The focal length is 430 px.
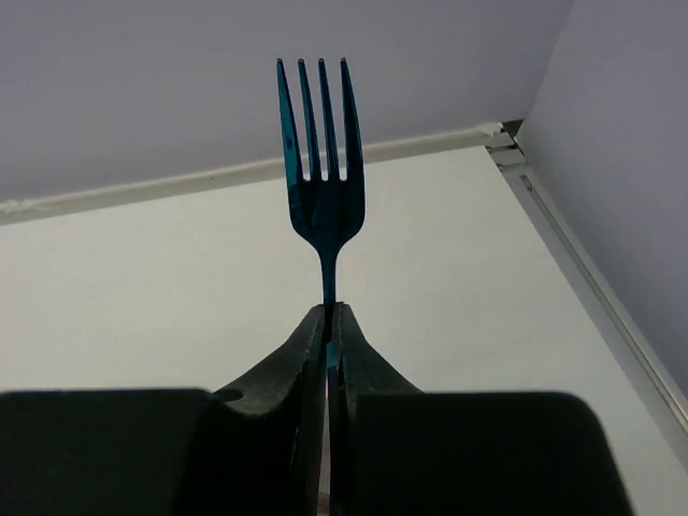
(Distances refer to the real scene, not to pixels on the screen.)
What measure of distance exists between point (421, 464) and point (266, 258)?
14.03 inches

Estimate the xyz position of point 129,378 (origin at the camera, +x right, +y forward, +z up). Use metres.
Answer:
(-0.162, 0.315, -0.088)

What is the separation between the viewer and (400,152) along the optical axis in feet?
1.52

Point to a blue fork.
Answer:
[328,206]

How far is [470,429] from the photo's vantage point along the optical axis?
0.03 m

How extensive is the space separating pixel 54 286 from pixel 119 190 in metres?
0.12

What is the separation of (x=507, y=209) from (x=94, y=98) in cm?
38.9

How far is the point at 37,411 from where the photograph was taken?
0.03 m

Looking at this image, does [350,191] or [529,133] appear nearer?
[350,191]

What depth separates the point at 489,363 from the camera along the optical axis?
0.32m

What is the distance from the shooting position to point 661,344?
35.3 centimetres

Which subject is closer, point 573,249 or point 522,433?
point 522,433

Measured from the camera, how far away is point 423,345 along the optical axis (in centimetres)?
33.2

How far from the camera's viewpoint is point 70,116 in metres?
0.37

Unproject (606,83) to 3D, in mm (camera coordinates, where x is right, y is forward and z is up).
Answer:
(230, 371, 157)

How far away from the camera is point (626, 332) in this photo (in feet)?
1.18

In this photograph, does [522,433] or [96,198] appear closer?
[522,433]

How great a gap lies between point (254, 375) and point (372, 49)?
37.1 cm
